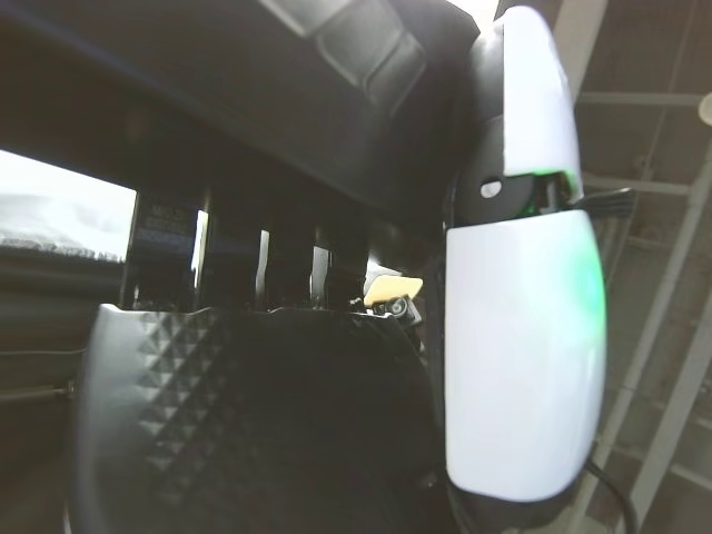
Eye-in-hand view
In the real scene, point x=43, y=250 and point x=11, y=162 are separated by 7.1 centimetres, point to point.
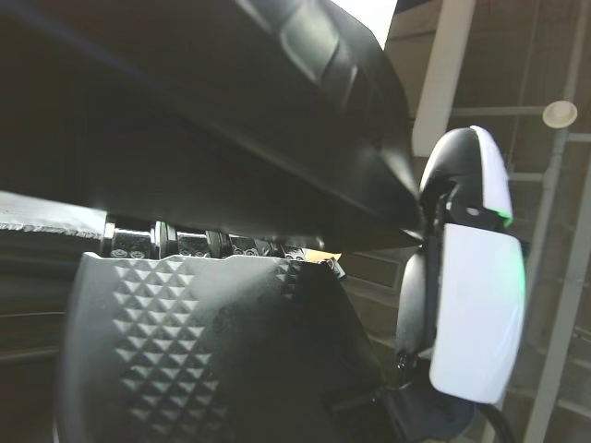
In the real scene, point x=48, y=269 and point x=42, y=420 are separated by 24.6 centimetres, point to point.
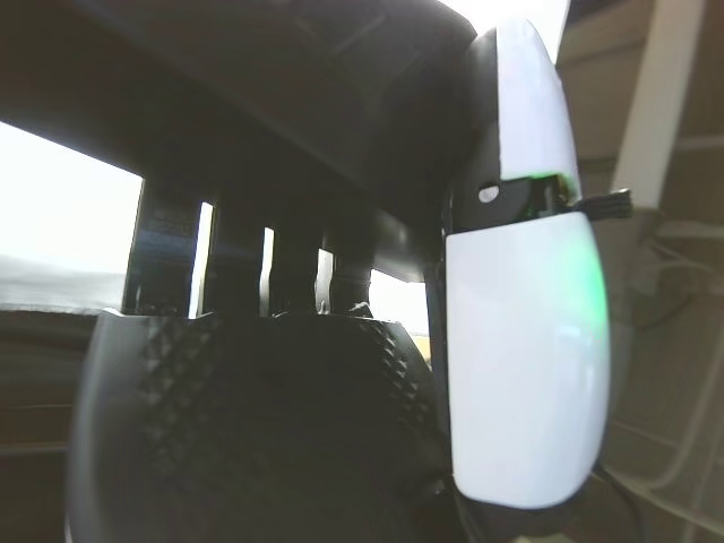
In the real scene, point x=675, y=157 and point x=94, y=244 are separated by 211.1 centimetres, point to point.
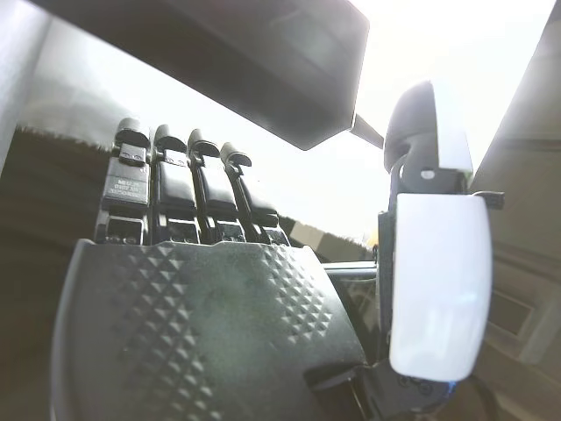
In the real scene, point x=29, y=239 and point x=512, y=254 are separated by 193.3 centimetres, point to point.
